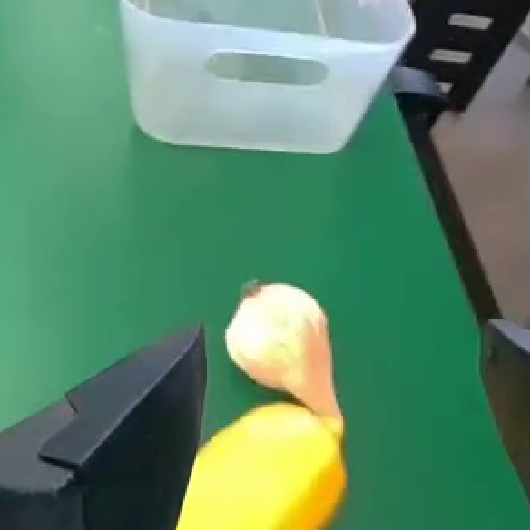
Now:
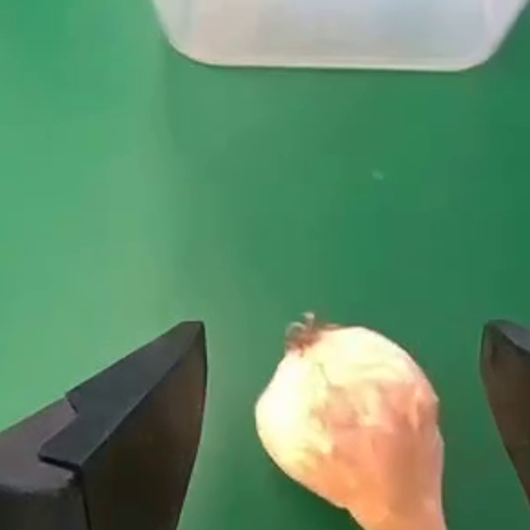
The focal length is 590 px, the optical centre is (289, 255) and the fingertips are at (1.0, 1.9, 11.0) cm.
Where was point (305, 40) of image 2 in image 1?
[231, 131]
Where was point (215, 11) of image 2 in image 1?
[176, 111]
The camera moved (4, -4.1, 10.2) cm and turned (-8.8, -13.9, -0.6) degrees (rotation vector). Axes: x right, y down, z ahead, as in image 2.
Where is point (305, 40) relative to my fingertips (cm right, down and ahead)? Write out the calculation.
Match in image 1: (231, 131)
Lens distortion: small
With the camera's turn undone = (231, 131) rotated by (8.8, 13.9, 0.6) degrees = (378, 31)
Disparity in x = 378 - 305 = 73 px
Pixels from centre = 378 - 289 = 89 px
Depth = (focal length × move right - pixels from centre × move ahead) / disparity = (590 × 4 - 89 × 10.2) / 73 = (2360 - 907.8) / 73 = 1452.2 / 73 = 19.9 cm
Right of the camera = (x - centre x) × depth / focal length = (305 - 289) × 19.9 / 590 = 0.5 cm
Down from the camera = (y - centre y) × depth / focal length = (40 - 255) × 19.9 / 590 = -7.3 cm
From the fingertips = (right, down, depth) - fingertips = (0.5, -7.3, 19.9) - (1.0, 1.9, 11.0) = (-0.5, -9.2, 8.9) cm
Between the fingers? no
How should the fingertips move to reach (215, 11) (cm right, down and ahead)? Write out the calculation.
Match in image 1: (176, 111)
Lens distortion: small
With the camera's turn undone = (176, 111) rotated by (8.8, 13.9, 0.6) degrees = (321, 13)
Disparity in x = 321 - 215 = 106 px
Pixels from centre = 321 - 289 = 32 px
Depth = (focal length × move right - pixels from centre × move ahead) / disparity = (590 × 4 - 32 × 10.2) / 106 = (2360 - 326.4) / 106 = 2033.6 / 106 = 19.2 cm
Right of the camera = (x - centre x) × depth / focal length = (215 - 289) × 19.2 / 590 = -2.4 cm
Down from the camera = (y - centre y) × depth / focal length = (11 - 255) × 19.2 / 590 = -7.9 cm
From the fingertips = (right, down, depth) - fingertips = (-2.4, -7.9, 19.2) - (1.0, 1.9, 11.0) = (-3.4, -9.8, 8.2) cm
Between the fingers? no
